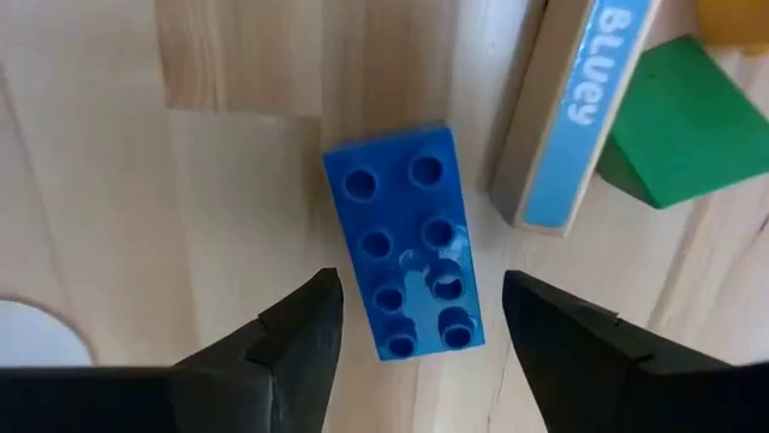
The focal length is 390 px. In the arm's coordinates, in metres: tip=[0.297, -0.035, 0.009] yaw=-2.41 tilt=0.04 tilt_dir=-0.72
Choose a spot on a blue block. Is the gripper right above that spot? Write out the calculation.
Blue block: at (391, 172)
Where the gripper would land: (429, 286)
Error right in the image ≈ -0.010 m
Error up in the image ≈ 0.032 m
Image right, in the arm's axes = (cos(yaw), sin(yaw)) = (cos(-2.41), sin(-2.41)) = (-0.744, -0.668)
Image up, in the arm's axes = (-sin(yaw), cos(yaw)) = (0.668, -0.744)
Move = error right × image right + error up × image up = -0.010 × (-0.744, -0.668) + 0.032 × (0.668, -0.744) = (0.029, -0.017) m
Target = tip + move = (0.297, -0.035) + (0.029, -0.017) = (0.326, -0.052) m
Distance to move = √(0.029² + (-0.017)²) = 0.034 m
Lined up (within 0.02 m)? 0.034 ≥ 0.02, so no
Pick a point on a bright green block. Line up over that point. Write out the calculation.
Bright green block: at (687, 144)
Where the gripper would land: (429, 286)
Error right in the image ≈ 0.061 m
Error up in the image ≈ 0.039 m
Image right, in the arm's axes = (cos(yaw), sin(yaw)) = (cos(-2.41), sin(-2.41)) = (-0.744, -0.668)
Image up, in the arm's axes = (-sin(yaw), cos(yaw)) = (0.668, -0.744)
Move = error right × image right + error up × image up = 0.061 × (-0.744, -0.668) + 0.039 × (0.668, -0.744) = (-0.019, -0.070) m
Target = tip + move = (0.297, -0.035) + (-0.019, -0.070) = (0.278, -0.105) m
Distance to move = √((-0.019)² + (-0.070)²) = 0.073 m
Lined up to begin with (within 0.02 m)? 0.073 ≥ 0.02, so no
